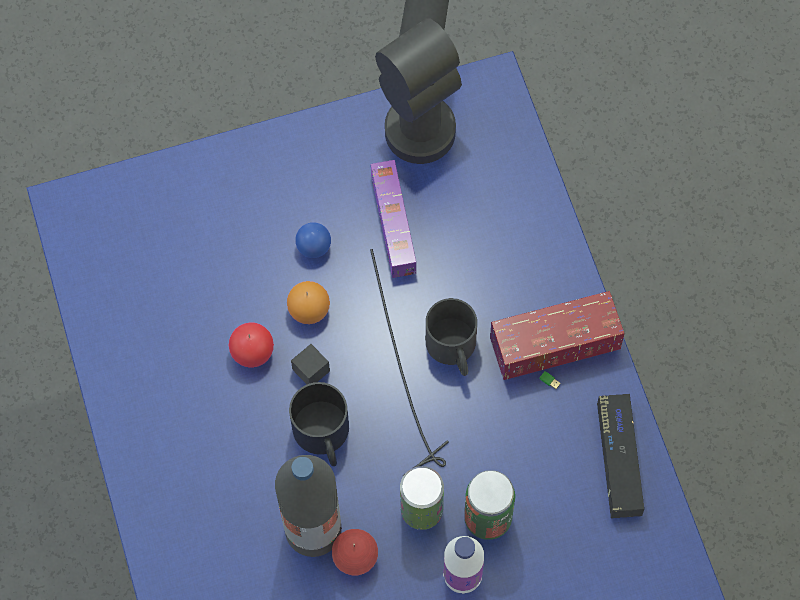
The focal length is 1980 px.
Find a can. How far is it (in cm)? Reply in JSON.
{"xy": [421, 497], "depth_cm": 295.8}
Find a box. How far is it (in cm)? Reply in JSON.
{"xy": [620, 456], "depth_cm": 306.9}
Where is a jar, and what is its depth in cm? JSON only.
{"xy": [489, 505], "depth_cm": 294.0}
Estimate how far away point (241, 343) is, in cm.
312.0
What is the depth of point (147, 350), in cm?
318.5
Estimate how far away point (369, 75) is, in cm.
427.2
